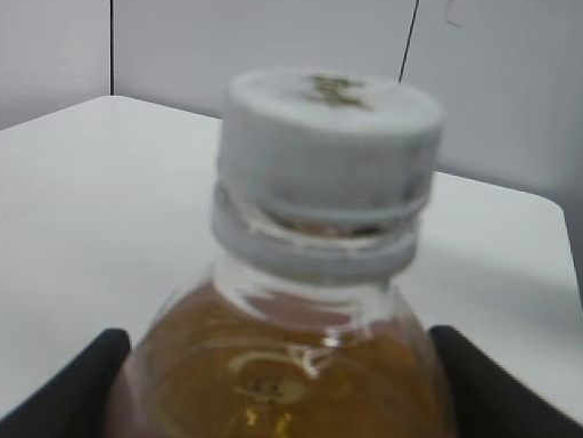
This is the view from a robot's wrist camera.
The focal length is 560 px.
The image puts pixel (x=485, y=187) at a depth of 60.3 centimeters.
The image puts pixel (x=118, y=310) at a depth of 35.3 centimeters.
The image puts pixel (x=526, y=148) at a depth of 60.2 centimeters.
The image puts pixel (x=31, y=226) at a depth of 42.4 centimeters.
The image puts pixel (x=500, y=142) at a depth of 60.8 centimeters.
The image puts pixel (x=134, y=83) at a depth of 72.3 centimeters.
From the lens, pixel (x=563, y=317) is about 41.1 centimeters away.
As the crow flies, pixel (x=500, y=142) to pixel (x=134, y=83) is 45.2 centimeters.
